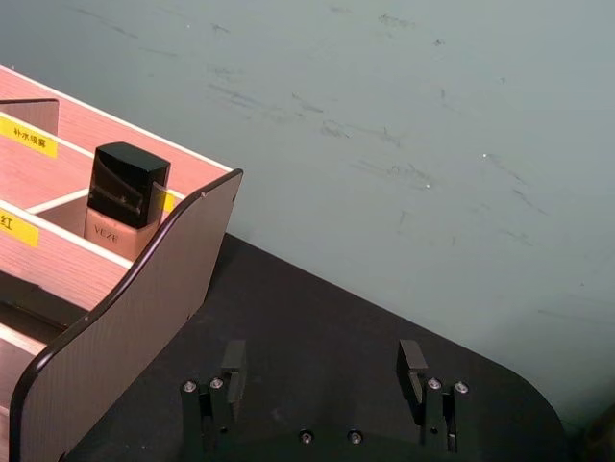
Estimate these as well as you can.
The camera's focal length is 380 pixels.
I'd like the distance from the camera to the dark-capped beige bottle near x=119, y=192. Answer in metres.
0.225 metres.

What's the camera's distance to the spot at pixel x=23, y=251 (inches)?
8.5 inches.

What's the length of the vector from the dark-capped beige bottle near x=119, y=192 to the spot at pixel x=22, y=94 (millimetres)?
177 millimetres.

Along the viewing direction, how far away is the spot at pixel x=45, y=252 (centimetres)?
21.3 centimetres.

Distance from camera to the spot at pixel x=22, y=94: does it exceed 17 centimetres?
Yes.

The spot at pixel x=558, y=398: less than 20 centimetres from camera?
No.

